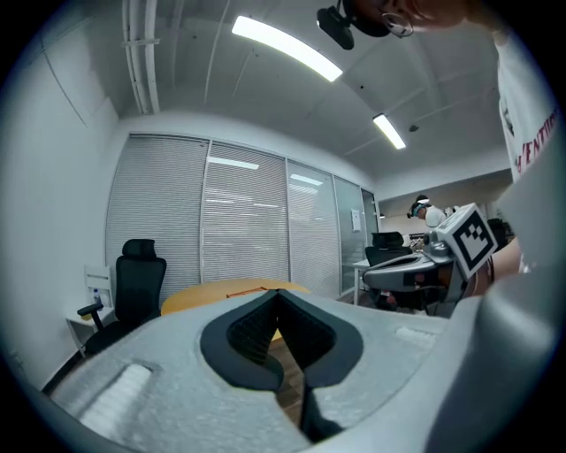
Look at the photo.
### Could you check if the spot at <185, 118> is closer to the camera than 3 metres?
Yes.

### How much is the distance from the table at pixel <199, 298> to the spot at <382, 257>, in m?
1.68 metres.

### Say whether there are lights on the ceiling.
Yes, there are.

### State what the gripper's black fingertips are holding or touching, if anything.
The gripper isn't holding anything.

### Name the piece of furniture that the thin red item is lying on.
The wooden-topped table.

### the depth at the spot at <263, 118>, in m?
1.89 metres.

